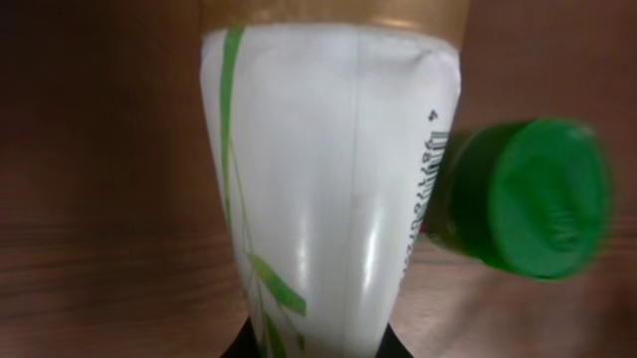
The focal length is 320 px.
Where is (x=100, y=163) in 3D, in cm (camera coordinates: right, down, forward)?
(-11.1, -0.8, 16.1)

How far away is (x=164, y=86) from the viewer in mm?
171

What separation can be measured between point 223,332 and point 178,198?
3.10 inches

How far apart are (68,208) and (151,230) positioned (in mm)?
39

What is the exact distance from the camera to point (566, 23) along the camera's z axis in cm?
26.2

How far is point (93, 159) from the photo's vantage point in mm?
161

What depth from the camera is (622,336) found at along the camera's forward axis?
0.28m

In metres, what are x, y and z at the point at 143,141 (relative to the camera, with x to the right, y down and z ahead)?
(-0.092, -0.020, 0.168)

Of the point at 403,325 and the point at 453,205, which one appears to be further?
the point at 403,325

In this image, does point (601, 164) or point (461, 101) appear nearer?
point (601, 164)

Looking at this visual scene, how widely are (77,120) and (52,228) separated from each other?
5.4 cm

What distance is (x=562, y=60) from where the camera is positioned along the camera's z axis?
10.24 inches

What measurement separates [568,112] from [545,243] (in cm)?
18.3

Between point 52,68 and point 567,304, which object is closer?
point 52,68

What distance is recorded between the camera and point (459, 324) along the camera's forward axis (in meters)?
0.23

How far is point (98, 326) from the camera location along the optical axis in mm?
161

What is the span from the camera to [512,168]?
0.13 metres

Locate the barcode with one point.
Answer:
(436, 163)
